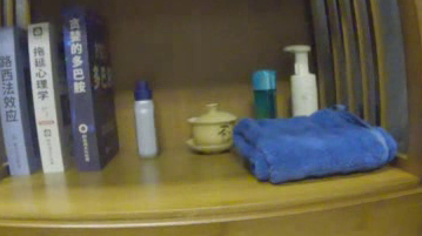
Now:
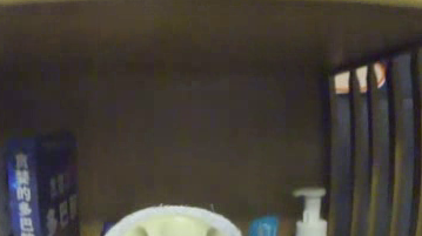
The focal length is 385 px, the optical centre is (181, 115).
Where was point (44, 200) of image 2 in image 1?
[91, 57]
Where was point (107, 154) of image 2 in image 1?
[134, 37]
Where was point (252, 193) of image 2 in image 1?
[253, 61]
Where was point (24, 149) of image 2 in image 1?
[75, 15]
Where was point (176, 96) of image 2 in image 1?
out of view
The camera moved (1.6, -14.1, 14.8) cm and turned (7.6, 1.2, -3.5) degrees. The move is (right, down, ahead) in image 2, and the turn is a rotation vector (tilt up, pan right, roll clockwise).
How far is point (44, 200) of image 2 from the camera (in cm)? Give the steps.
Same point in image 1: (91, 57)
Lens distortion: too large to triangulate
Estimated depth ≈ 40.6 cm
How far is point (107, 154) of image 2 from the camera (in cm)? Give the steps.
Same point in image 1: (134, 37)
Lens distortion: too large to triangulate
Estimated depth ≈ 54.9 cm
